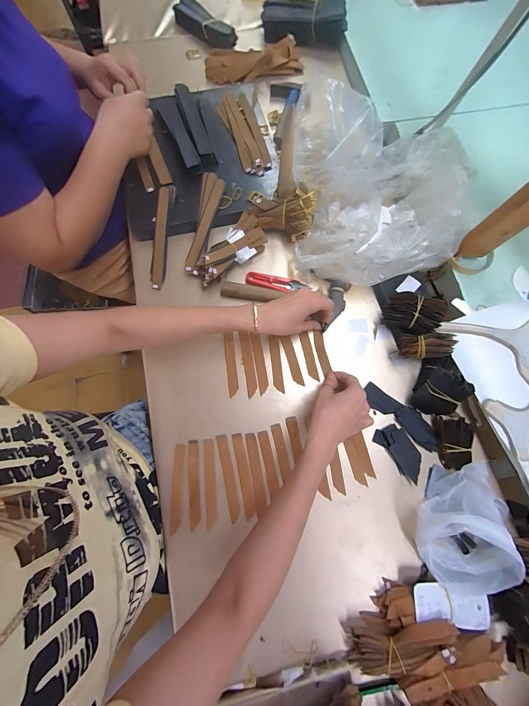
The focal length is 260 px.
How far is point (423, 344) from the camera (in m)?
0.407
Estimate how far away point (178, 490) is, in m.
0.406
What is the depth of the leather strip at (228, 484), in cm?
41.4
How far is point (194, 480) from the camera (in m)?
0.409
